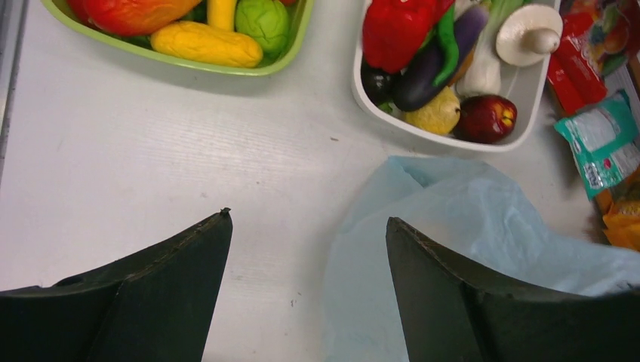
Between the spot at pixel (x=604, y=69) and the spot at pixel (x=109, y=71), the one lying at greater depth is the spot at pixel (x=604, y=69).
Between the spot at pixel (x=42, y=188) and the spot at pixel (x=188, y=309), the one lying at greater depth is the spot at pixel (x=42, y=188).
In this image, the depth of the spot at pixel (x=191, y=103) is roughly 42.5cm.
